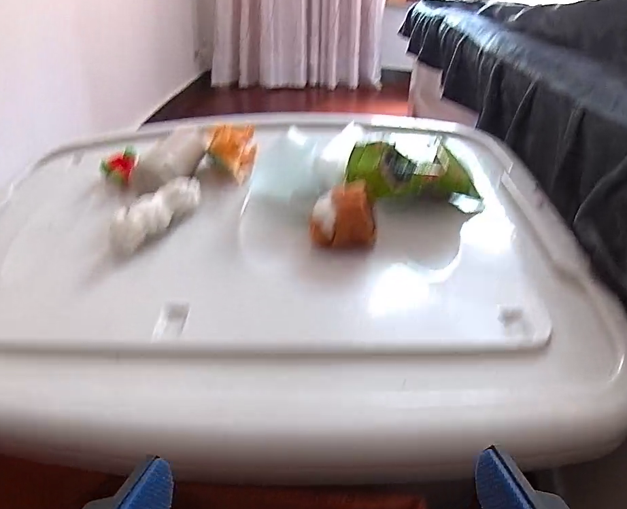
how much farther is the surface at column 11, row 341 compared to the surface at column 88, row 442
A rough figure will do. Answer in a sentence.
Relative to the camera, the surface at column 11, row 341 is deeper than the surface at column 88, row 442 by 5 centimetres.

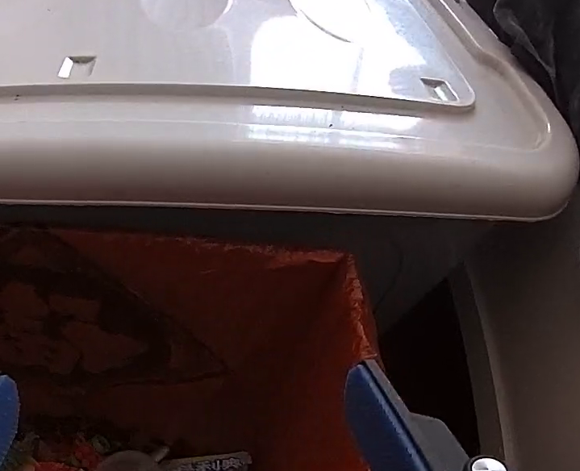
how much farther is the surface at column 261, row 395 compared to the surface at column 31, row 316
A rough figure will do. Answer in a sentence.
Relative to the camera, the surface at column 261, row 395 is deeper than the surface at column 31, row 316 by 5 centimetres.

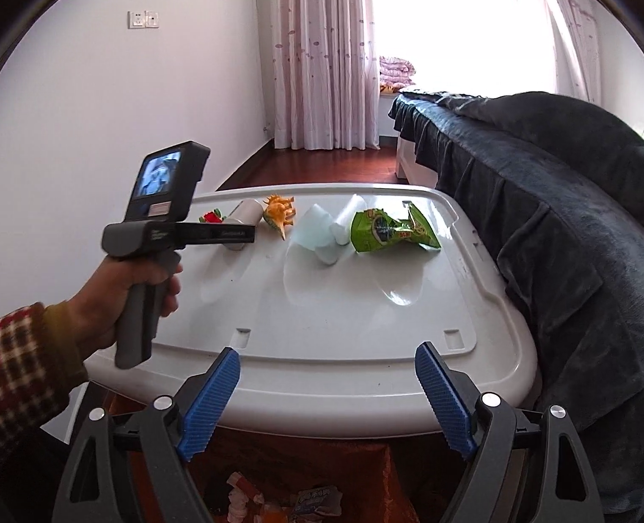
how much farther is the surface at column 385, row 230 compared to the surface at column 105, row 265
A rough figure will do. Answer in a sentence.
Relative to the camera, the surface at column 385, row 230 is deeper than the surface at column 105, row 265 by 18 centimetres.

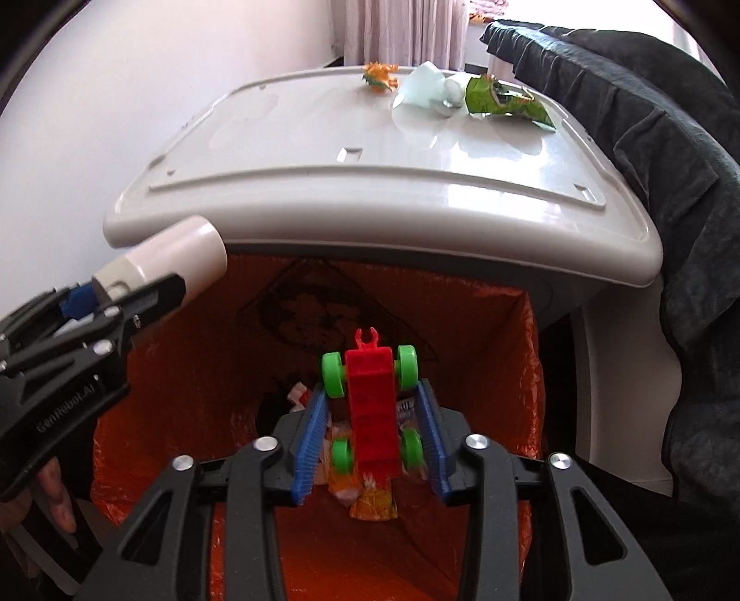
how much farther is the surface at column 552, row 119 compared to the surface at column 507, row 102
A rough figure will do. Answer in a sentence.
Relative to the camera, the surface at column 552, row 119 is deeper than the surface at column 507, row 102 by 5 centimetres.

